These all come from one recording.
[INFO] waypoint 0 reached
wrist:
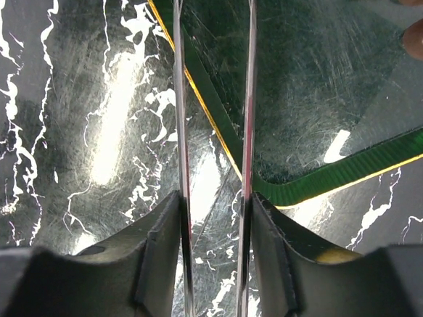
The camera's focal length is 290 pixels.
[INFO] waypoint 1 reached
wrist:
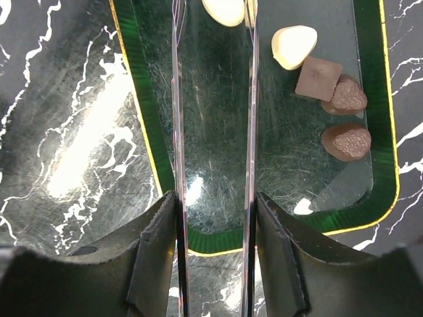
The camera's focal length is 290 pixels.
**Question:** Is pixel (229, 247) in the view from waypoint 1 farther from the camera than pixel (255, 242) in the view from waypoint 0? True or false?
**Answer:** true

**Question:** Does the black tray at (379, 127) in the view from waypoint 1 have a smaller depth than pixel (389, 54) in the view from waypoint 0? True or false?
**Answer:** false

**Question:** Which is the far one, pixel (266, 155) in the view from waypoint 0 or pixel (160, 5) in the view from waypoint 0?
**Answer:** pixel (266, 155) in the view from waypoint 0

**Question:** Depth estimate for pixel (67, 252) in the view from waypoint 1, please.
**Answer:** 26.2 cm

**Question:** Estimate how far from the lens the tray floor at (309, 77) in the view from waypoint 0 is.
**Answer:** 19.4 cm

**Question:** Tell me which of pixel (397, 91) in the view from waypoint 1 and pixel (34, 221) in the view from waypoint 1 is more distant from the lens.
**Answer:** pixel (34, 221) in the view from waypoint 1

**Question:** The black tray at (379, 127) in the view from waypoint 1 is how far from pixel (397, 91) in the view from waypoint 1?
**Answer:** 3.5 cm

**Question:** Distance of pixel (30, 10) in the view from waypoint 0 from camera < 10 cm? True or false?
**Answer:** false

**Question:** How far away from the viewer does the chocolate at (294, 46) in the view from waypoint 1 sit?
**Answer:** 20.1 cm

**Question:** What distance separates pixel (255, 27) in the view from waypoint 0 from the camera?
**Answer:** 18.4 cm

